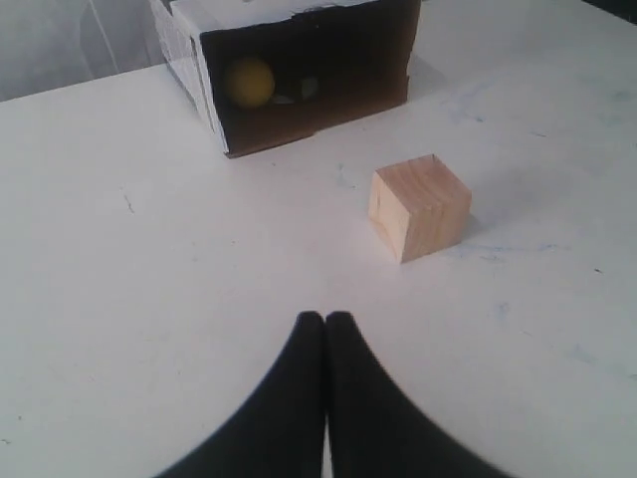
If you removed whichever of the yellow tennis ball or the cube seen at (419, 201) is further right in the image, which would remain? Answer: The yellow tennis ball
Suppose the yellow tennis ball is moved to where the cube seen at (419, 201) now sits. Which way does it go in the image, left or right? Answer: Right
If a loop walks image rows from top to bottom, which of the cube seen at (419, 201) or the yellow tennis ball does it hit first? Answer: The yellow tennis ball
